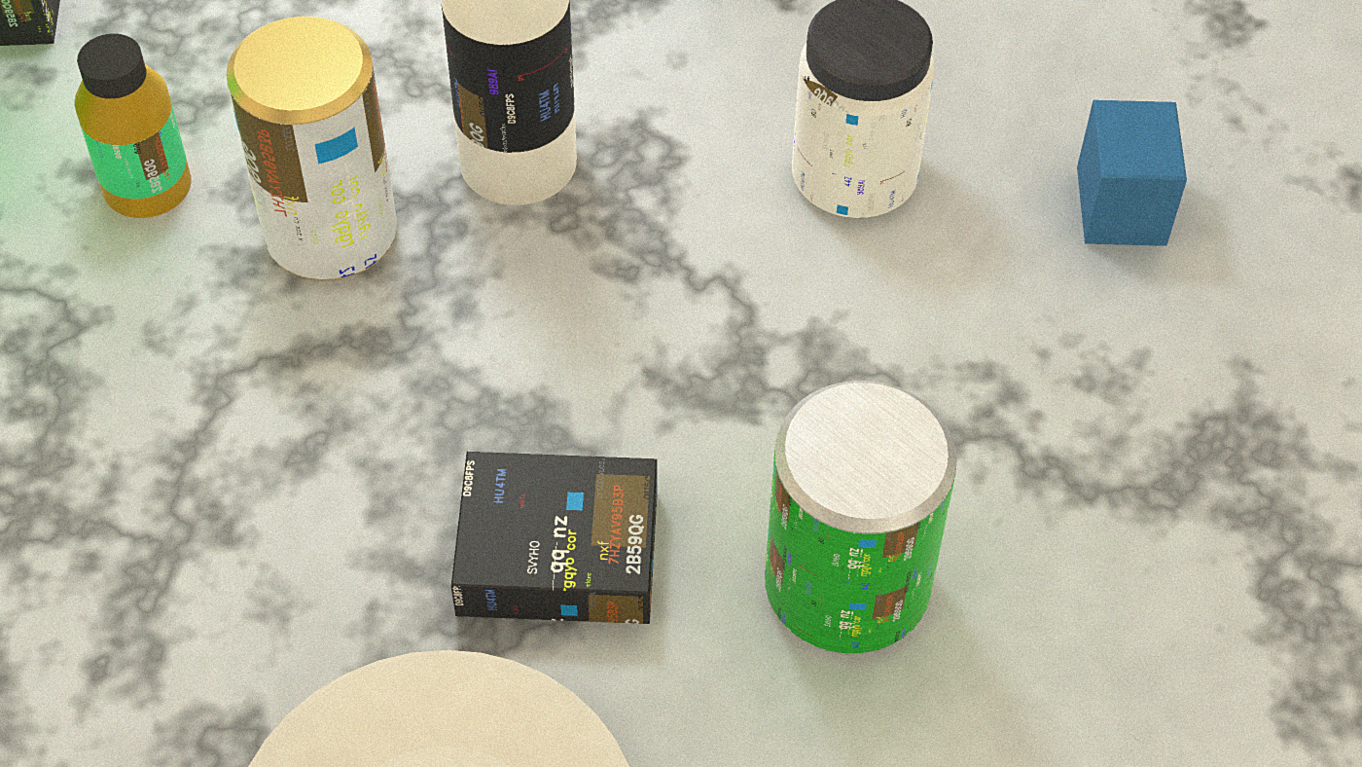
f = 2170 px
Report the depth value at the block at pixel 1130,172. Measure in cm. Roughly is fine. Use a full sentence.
The distance between the lens and the block at pixel 1130,172 is 104 cm.

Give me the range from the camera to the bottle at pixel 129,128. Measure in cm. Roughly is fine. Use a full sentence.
Seen from the camera, the bottle at pixel 129,128 lies at a depth of 104 cm.

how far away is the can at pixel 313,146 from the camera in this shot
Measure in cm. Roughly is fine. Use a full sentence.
Along the camera's viewing axis, the can at pixel 313,146 is 98 cm out.

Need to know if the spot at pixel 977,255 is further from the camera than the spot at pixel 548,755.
Yes.

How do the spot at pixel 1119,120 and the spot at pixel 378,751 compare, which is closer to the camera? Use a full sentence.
Of the spot at pixel 1119,120 and the spot at pixel 378,751, the shallower in depth is the spot at pixel 378,751.

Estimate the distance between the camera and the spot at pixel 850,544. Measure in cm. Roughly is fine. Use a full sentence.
The camera is separated from the spot at pixel 850,544 by 87 cm.

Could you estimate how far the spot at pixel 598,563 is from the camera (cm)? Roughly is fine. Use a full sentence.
The distance from the camera to the spot at pixel 598,563 is 94 cm.

